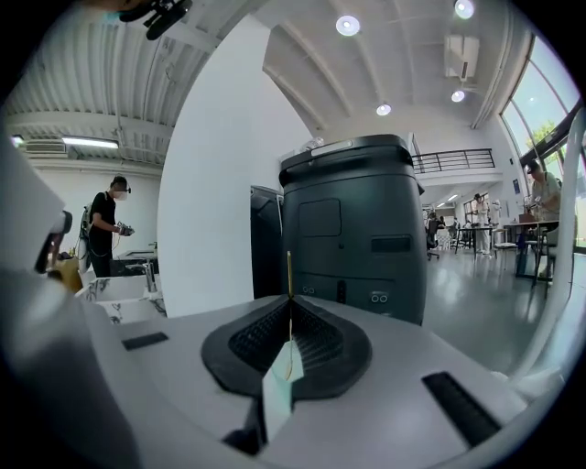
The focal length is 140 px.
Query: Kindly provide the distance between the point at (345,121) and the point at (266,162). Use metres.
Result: 4.75 m
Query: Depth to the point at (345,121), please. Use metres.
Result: 4.29 m
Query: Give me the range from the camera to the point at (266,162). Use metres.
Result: 1.70 m
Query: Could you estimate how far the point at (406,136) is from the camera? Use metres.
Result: 3.43 m
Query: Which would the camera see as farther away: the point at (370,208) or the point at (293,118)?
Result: the point at (293,118)
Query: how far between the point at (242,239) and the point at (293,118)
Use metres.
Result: 2.78 m
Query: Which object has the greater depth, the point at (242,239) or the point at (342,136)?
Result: the point at (342,136)
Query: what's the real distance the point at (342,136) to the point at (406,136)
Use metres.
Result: 2.31 m
